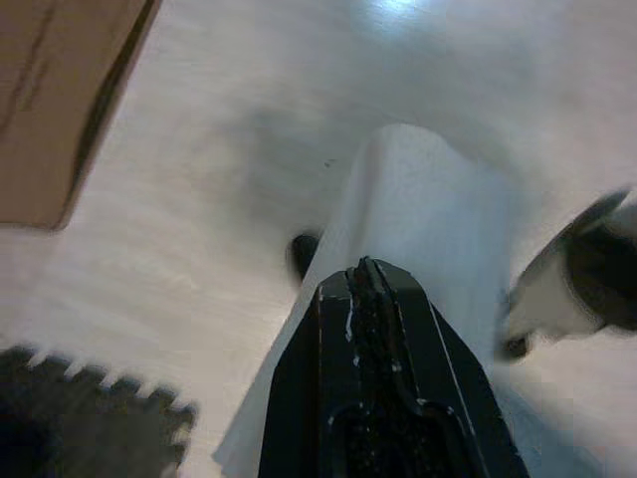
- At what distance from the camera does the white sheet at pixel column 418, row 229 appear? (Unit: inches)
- Roughly 4.6 inches from the viewpoint.
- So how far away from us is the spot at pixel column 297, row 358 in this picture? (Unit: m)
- 0.069 metres from the camera.
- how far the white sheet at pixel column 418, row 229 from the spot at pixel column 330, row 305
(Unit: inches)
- About 2.0 inches apart.
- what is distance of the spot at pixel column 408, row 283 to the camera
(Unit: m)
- That's 0.082 metres.
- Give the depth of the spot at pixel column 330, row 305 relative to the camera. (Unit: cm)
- It's 7.6 centimetres away.
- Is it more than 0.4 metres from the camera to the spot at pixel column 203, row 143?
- yes
